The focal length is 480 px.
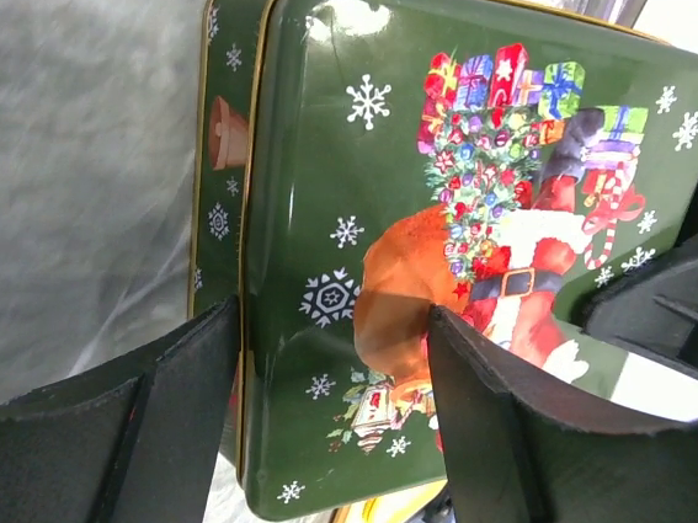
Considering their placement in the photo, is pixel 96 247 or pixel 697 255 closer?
pixel 96 247

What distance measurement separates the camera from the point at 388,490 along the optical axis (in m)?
0.175

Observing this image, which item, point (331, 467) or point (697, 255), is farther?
point (697, 255)

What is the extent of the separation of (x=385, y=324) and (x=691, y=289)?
0.141m

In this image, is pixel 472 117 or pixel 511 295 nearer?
pixel 472 117

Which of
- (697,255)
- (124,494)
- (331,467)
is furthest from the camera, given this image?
(697,255)

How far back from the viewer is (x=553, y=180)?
144 mm

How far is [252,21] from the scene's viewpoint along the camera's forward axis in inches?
4.61

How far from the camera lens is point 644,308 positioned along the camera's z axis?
186 millimetres

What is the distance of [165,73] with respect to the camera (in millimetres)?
136

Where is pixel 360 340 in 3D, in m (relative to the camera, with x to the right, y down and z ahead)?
(0.003, 0.023, 0.140)

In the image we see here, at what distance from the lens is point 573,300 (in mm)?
173

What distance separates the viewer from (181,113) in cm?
14.5

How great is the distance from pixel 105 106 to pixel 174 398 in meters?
0.082

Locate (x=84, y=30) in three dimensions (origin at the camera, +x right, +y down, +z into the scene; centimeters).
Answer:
(-6.5, -5.7, 11.7)

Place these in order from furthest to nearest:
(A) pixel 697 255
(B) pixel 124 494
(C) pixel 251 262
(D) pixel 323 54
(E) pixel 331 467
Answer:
(A) pixel 697 255 > (E) pixel 331 467 > (C) pixel 251 262 > (D) pixel 323 54 > (B) pixel 124 494

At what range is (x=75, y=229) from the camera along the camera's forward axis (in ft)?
0.439

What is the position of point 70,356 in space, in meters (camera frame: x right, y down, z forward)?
(-0.085, 0.029, 0.147)

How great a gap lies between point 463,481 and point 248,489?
0.075 meters

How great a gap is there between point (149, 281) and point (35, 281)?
0.113ft

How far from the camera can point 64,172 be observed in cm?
12.6

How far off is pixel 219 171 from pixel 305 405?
7.2 centimetres

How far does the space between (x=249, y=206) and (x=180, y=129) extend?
0.044 meters
